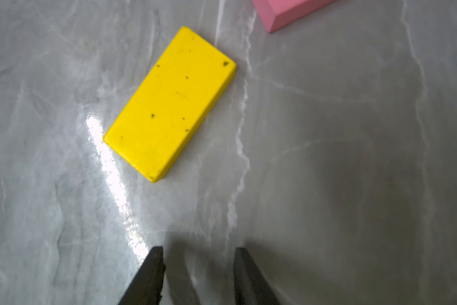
TCP correction for the yellow block near x=156, y=123: left: 1.9 centimeters, then up: 5.0 centimeters
the yellow block near x=156, y=123 offset from the jaw tips along pointing direction: 2.5 centimeters
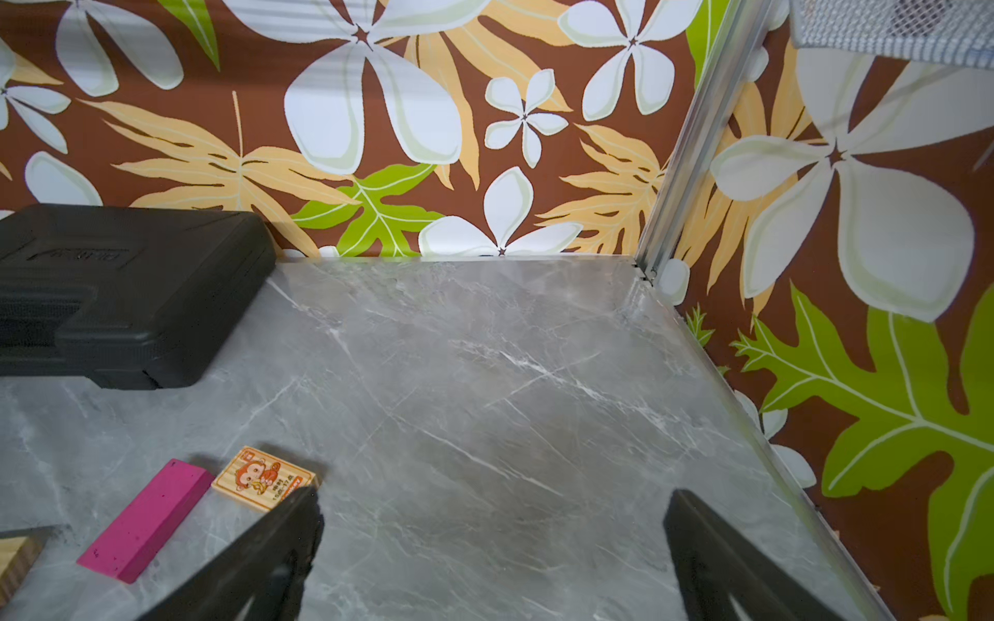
TCP correction for the pink block near x=132, y=540: left: 21.4 centimeters, then down: 11.7 centimeters
the pink block near x=132, y=540 offset from the jaw tips along pointing direction: 6.3 centimeters
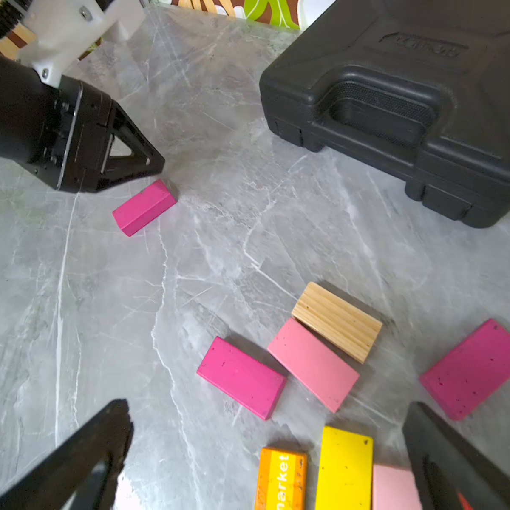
TCP correction for the magenta block near x=152, y=200: left: 12.0 centimeters, then up: 0.3 centimeters
the magenta block near x=152, y=200 offset from the jaw tips along pointing direction: 22.1 centimeters
